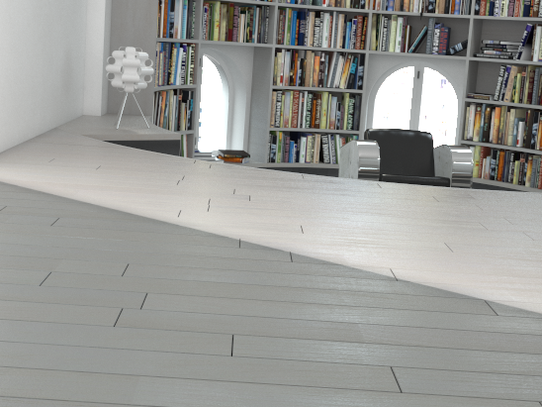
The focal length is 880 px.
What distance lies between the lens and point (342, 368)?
5.74 feet

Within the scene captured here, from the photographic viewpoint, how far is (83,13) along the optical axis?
607 cm

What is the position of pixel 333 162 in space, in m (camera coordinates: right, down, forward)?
(0.61, -0.39, 8.50)

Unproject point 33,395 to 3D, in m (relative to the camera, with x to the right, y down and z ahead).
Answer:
(-0.41, 0.33, 1.51)

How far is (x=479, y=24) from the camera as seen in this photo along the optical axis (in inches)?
323

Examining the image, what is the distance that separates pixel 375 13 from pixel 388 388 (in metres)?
7.07

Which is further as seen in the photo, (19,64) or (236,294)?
(19,64)

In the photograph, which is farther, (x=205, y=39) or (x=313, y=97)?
(x=313, y=97)

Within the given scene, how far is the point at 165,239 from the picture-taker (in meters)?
2.71

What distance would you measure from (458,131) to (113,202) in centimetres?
605

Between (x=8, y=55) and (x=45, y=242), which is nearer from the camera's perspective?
(x=45, y=242)

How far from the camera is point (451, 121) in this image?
33.3 m

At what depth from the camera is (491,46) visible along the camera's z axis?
8064 millimetres

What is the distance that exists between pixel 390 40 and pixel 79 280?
6.57 meters

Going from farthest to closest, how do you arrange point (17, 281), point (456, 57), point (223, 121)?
point (223, 121)
point (456, 57)
point (17, 281)

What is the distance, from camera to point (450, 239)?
301 cm

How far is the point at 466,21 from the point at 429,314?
670 cm

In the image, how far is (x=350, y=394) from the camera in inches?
64.0

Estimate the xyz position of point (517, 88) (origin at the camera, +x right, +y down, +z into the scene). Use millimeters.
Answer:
(2207, -1029, 7882)

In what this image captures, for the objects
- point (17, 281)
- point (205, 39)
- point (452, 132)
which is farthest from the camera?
point (452, 132)

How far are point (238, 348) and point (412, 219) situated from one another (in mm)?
1625

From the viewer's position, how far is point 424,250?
111 inches

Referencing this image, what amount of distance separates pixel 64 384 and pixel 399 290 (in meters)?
1.04
